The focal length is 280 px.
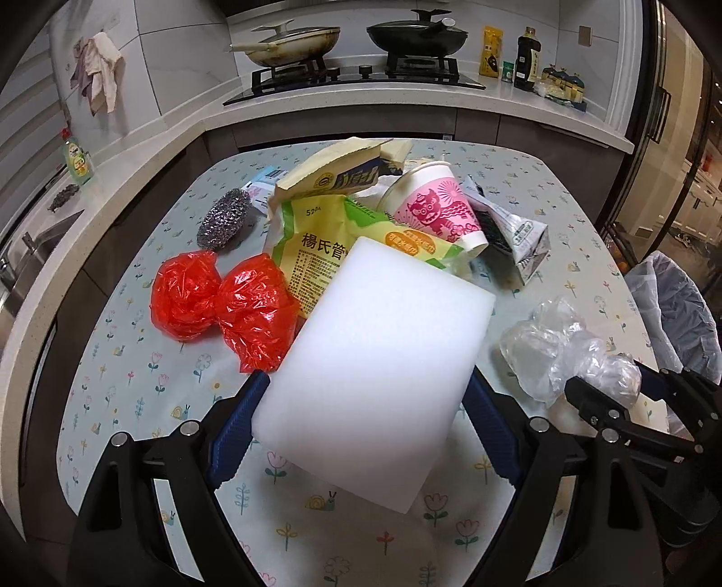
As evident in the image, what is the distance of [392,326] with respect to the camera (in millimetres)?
105

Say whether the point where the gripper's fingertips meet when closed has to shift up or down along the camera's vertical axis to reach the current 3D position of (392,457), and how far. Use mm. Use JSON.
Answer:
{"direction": "down", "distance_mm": 23}

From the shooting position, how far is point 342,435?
0.088m

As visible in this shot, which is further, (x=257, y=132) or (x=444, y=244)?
(x=257, y=132)

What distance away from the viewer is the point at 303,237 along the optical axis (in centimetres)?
21.2

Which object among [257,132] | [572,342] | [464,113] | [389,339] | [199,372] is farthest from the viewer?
[257,132]

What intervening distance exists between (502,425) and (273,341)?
0.158m

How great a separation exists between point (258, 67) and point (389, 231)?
1249mm

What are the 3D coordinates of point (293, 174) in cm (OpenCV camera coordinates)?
(-4.5, -7.8, 16.6)

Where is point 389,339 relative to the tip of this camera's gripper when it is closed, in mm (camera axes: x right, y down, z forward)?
(11, -17, -28)

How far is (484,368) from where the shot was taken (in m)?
0.188

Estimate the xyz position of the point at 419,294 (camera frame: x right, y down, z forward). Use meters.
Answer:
(0.024, 0.000, 0.112)

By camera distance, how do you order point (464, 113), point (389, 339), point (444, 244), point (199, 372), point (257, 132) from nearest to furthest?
point (389, 339), point (444, 244), point (199, 372), point (464, 113), point (257, 132)

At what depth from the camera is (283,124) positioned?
0.597 metres

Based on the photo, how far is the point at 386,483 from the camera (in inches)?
3.23

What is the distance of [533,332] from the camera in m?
0.143

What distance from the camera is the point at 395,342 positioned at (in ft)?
0.336

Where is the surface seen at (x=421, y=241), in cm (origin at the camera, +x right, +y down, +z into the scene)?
(4.0, -3.5, 18.2)

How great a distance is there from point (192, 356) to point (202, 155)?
653 millimetres

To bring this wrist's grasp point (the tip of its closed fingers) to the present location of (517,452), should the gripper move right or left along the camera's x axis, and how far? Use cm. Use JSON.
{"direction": "right", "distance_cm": 4.4}

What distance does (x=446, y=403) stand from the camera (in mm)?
93

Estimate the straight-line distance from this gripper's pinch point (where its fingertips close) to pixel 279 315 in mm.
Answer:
85

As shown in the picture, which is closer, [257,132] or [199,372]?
[199,372]

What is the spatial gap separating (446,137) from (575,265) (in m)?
0.528

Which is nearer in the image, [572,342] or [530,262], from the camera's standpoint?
[572,342]

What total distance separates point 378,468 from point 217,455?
0.178 feet

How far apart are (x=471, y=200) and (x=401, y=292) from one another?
5.87 inches
